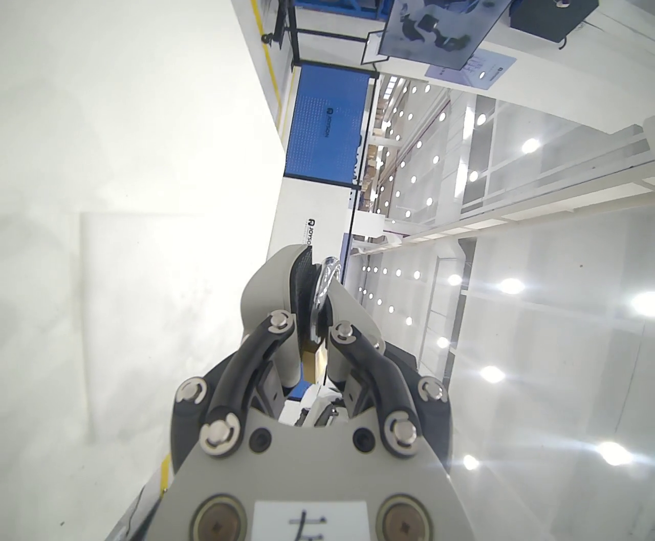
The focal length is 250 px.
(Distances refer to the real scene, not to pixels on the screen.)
Pixel (482,211) and pixel (462,27) sit about 524 cm from each other.
Pixel (557,410) and pixel (476,192) sit about 510 cm from each other.
Pixel (293,177) and pixel (217,337) sit about 307 cm from each other.
Pixel (557,410) has a depth from the camera of 443 cm.
Weighing pixel (293,177) against pixel (475,164) for camera distance, the nearer is pixel (293,177).
Relative to the camera, pixel (462,27) sits at a depth of 173 cm.
The depth of pixel (482,211) is 600 cm.
